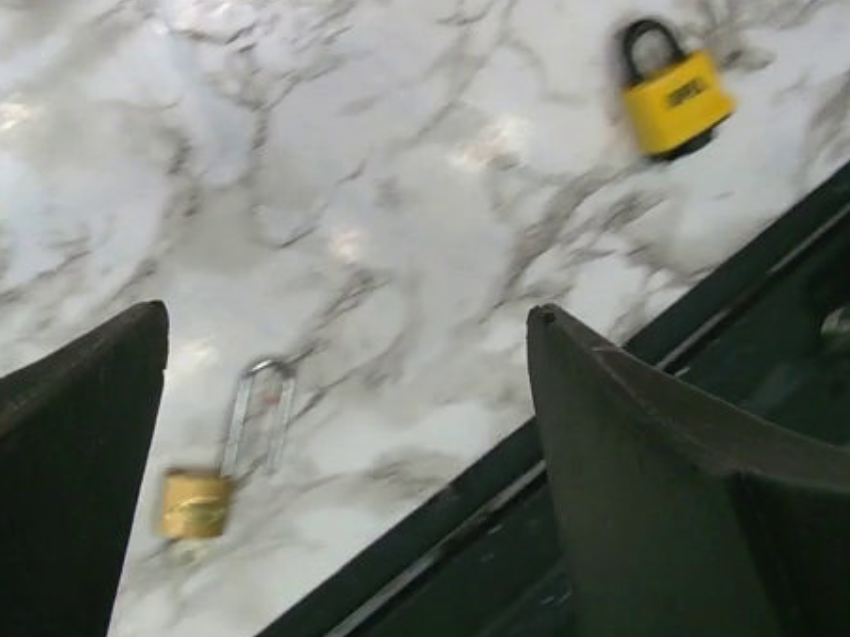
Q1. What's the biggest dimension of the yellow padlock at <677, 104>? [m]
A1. 0.070 meters

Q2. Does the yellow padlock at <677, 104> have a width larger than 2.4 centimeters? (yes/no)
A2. Yes

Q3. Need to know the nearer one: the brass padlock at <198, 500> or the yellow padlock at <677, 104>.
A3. The brass padlock

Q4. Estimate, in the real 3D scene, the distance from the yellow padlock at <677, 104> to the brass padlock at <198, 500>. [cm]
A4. 28.7 centimeters

